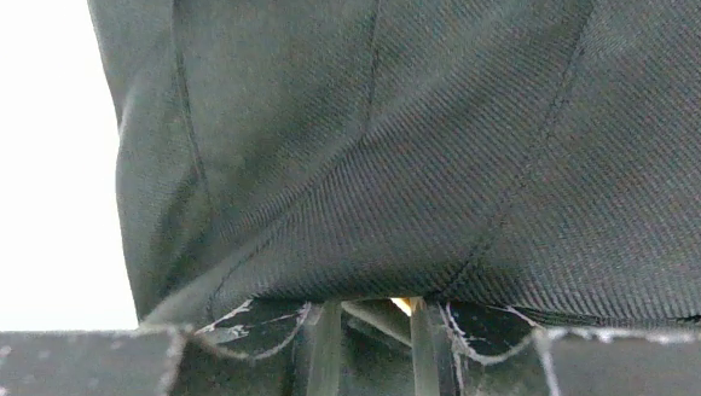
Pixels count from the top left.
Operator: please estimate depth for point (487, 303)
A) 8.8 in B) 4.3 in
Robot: B
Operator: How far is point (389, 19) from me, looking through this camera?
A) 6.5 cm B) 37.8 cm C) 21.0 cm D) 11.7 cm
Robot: D
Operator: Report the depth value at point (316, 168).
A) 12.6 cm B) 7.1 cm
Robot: A
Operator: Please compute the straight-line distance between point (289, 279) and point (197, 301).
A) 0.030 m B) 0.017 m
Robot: A
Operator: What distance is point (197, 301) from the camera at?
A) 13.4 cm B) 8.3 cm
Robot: A
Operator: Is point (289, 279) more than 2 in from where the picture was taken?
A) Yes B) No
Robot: A
